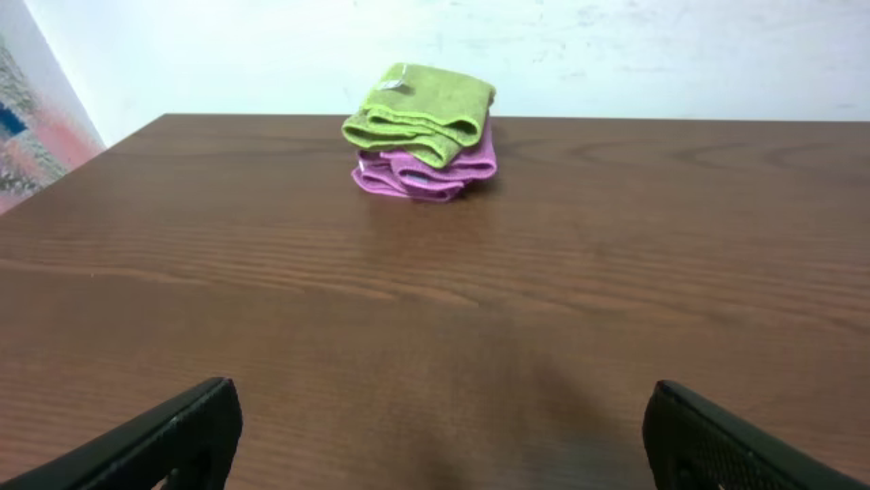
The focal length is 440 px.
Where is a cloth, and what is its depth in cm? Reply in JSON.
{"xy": [424, 116], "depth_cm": 39.9}
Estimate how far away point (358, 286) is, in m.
0.35
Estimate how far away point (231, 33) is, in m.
0.62
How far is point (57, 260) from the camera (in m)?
0.40
